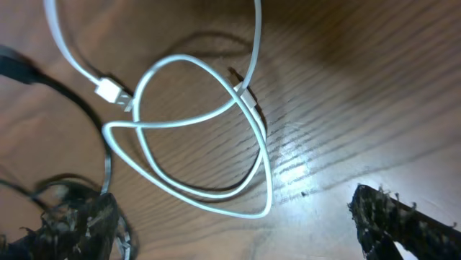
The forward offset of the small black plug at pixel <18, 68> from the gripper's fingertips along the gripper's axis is 11.4 centimeters.
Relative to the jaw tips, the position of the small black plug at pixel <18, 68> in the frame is higher.
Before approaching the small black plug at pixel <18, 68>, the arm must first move 16.8 centimeters left and 3.8 centimeters up.
